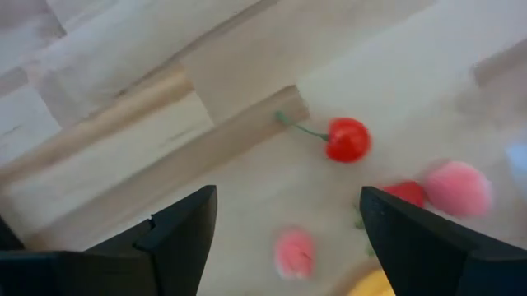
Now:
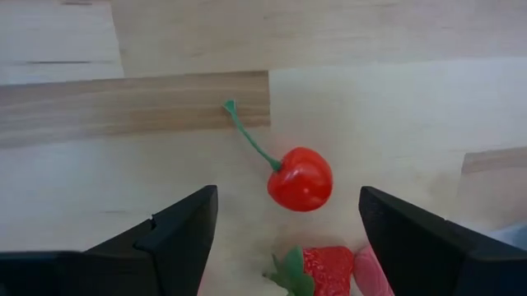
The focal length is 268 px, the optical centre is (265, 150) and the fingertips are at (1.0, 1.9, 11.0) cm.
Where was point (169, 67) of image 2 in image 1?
[237, 109]
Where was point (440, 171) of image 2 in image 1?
[459, 92]
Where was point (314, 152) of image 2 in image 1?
[347, 119]
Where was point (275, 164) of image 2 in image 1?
[325, 137]
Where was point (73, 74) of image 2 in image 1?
[188, 137]
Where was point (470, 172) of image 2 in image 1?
[485, 82]
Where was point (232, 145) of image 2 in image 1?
[292, 140]
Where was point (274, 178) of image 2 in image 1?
[328, 146]
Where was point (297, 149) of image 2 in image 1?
[335, 121]
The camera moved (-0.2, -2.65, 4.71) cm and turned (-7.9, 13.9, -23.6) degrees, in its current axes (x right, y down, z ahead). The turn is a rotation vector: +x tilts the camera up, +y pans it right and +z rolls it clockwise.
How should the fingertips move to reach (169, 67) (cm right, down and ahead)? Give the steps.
Same point in image 1: (237, 109)
Lens distortion: small
Corrected for the turn = (237, 109) rotated by (7.9, -13.9, 23.6) degrees = (197, 45)
Disparity in x = 197 - 169 = 28 px
Pixels from centre = 197 - 265 = -68 px
Depth = (focal length * move right - pixels from centre * move ahead) / disparity = (268 * (-0.2) - (-68) * 4.71) / 28 = (-53.6 - (-320.28)) / 28 = 266.68 / 28 = 9.5 cm
Right of the camera = (x - centre x) * depth / focal length = (169 - 265) * 9.5 / 268 = -3.4 cm
Down from the camera = (y - centre y) * depth / focal length = (67 - 150) * 9.5 / 268 = -2.9 cm
Offset = (right, down, depth) - fingertips = (-3.4, -2.9, 9.5) - (1.0, 1.9, 11.0) = (-4.4, -4.8, -1.5) cm
Is that point where the fingertips would close? no
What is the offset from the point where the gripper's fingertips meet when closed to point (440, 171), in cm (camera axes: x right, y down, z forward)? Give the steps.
Same point in image 1: (459, 92)
Lens distortion: small
Corrected for the turn = (459, 92) rotated by (7.9, -13.9, 23.6) degrees = (390, 126)
Disparity in x = 390 - 440 = -50 px
Pixels from centre = 390 - 265 = 125 px
Depth = (focal length * move right - pixels from centre * move ahead) / disparity = (268 * (-0.2) - 125 * 4.71) / (-50) = (-53.6 - 588.75) / (-50) = -642.35 / (-50) = 12.8 cm
Right of the camera = (x - centre x) * depth / focal length = (440 - 265) * 12.8 / 268 = 8.4 cm
Down from the camera = (y - centre y) * depth / focal length = (171 - 150) * 12.8 / 268 = 1.0 cm
Offset = (right, down, depth) - fingertips = (8.4, 1.0, 12.8) - (1.0, 1.9, 11.0) = (7.4, -0.9, 1.8) cm
Is that point where the fingertips would close? no
